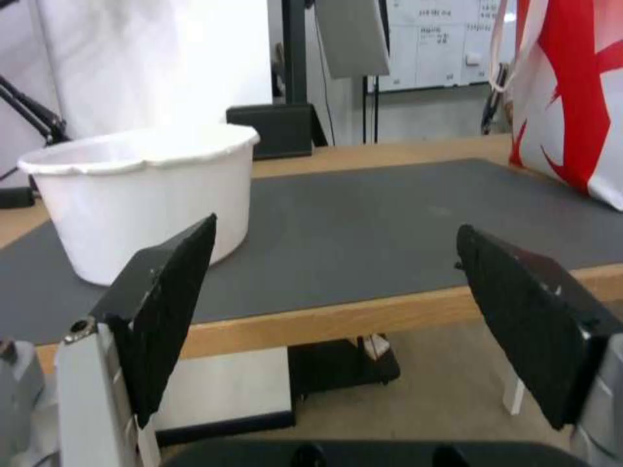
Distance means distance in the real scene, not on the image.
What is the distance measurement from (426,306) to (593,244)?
0.678 feet

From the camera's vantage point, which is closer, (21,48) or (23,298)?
(23,298)

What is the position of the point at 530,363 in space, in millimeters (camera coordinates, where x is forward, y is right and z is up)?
(92, 65, -28)

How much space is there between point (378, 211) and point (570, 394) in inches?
14.77

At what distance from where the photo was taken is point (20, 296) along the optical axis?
0.996 feet

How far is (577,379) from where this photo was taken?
0.077 meters

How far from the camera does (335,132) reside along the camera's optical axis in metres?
3.144

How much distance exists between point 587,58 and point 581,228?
16.6 cm

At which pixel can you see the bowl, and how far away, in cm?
(139, 195), 27.4 cm

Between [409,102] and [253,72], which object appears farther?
[409,102]

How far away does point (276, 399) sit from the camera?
1155 mm

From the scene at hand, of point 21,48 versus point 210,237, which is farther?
point 21,48

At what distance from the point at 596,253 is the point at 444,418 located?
1.016 metres

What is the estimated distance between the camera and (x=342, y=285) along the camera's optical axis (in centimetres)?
30.6

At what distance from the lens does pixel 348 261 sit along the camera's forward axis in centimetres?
34.2

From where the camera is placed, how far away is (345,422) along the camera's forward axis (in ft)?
3.856

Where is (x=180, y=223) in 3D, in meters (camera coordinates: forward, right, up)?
(0.299, -0.124, 0.009)

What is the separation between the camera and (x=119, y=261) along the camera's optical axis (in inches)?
11.67
